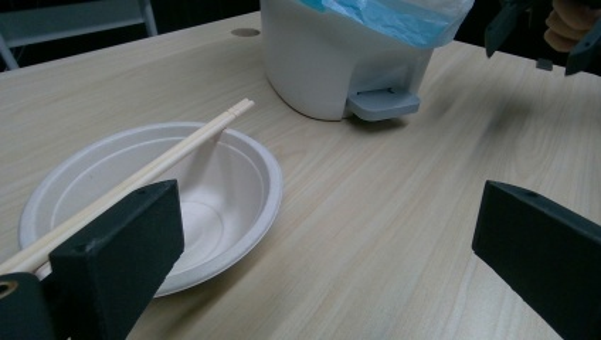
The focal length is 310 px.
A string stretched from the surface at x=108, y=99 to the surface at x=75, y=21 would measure 63.2 in.
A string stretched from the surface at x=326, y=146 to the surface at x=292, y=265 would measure 5.1 in.
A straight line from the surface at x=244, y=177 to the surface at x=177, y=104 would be 6.7 in long.
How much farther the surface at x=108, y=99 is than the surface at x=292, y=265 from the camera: 5.4 in.
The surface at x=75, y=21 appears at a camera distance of 58.8 in.
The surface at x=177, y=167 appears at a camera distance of 8.8 in.
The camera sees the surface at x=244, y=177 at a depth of 8.2 in.
